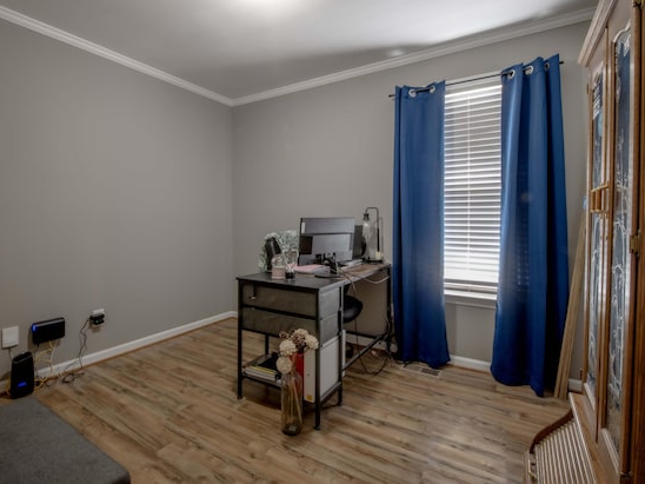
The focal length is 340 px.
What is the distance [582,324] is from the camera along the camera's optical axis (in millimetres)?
2381

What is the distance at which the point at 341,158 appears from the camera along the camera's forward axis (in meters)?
3.38

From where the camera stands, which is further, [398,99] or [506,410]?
[398,99]

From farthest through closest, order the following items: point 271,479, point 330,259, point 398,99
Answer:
point 398,99, point 330,259, point 271,479

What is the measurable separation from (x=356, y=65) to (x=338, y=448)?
3102 mm

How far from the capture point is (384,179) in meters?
3.16

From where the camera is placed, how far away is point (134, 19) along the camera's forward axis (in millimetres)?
2397

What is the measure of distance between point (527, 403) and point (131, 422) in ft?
8.46

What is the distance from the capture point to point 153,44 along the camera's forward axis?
9.05 feet

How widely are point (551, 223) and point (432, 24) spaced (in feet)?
5.57

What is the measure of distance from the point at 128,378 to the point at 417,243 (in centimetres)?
255

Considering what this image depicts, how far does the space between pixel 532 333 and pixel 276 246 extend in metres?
2.00

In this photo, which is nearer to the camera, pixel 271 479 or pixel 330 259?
pixel 271 479

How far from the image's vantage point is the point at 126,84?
119 inches

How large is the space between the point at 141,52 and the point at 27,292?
2.17 meters

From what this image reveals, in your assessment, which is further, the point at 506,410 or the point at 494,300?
the point at 494,300

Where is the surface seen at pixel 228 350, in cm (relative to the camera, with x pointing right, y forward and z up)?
(-89, 315, -103)

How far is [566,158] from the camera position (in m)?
2.46

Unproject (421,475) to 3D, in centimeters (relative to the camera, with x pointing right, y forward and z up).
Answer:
(48, 164, -113)

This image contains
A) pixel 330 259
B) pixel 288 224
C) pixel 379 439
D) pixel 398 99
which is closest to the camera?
pixel 379 439

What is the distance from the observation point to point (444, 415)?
215 centimetres

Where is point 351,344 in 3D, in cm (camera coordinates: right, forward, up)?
(28, 332, -101)

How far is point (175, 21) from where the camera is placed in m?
2.44
